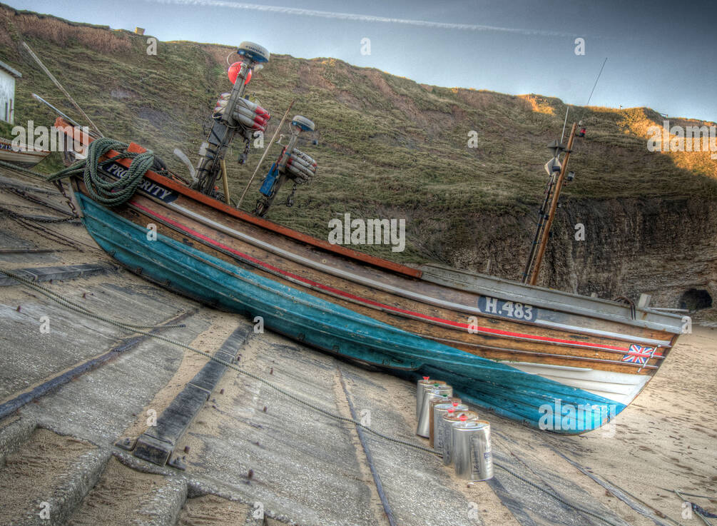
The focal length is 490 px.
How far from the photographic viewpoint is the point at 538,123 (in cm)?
5044

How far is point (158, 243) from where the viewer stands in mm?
8003

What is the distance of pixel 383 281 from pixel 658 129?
58.5 m

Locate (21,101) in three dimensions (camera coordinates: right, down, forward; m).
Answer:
(-15.65, -7.48, 23.25)

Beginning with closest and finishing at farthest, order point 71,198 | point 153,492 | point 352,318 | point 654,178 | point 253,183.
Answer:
point 153,492, point 352,318, point 71,198, point 253,183, point 654,178

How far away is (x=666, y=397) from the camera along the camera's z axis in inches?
501

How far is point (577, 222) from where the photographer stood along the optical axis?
26.3 meters

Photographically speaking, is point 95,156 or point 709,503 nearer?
point 709,503

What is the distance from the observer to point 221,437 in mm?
3403

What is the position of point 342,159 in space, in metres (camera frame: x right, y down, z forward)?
(-1.02, -6.78, 32.44)

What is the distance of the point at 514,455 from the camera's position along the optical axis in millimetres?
5779

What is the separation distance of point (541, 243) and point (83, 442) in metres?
8.67

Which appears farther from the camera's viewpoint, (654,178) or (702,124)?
(702,124)

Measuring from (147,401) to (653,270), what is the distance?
29643 millimetres

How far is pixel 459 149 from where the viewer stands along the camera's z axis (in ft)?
141

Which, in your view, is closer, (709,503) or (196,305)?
(709,503)

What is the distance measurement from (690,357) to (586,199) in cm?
1161

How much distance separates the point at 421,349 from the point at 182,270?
13.2 feet

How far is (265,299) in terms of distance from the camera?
7.68 meters

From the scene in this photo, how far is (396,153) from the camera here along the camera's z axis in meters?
34.7

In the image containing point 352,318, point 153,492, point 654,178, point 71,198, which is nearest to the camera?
point 153,492

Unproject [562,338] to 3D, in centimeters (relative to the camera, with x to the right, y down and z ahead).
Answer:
(317, 117, 761)

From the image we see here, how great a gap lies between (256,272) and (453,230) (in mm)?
17469
